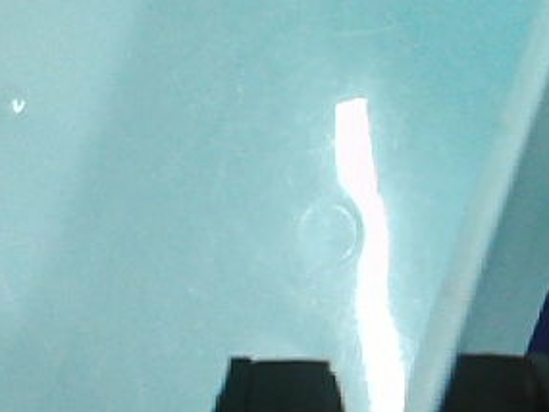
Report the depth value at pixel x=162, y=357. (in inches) ~8.9 inches
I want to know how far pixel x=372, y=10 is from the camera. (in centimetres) ~21.3 centimetres
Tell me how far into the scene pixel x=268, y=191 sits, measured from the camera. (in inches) ~8.5 inches
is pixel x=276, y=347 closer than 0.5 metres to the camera Yes
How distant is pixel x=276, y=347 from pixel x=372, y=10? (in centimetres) ~7.8 centimetres
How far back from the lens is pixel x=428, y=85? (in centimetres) ~20.3 centimetres
